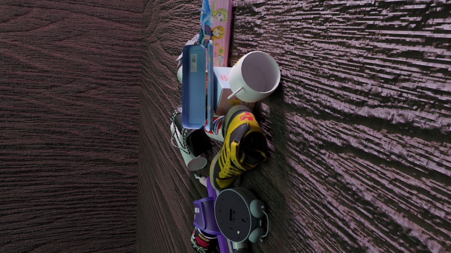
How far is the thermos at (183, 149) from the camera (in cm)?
115.2
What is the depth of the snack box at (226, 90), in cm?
77.0
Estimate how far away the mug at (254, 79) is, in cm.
65.7
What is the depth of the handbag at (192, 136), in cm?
104.0
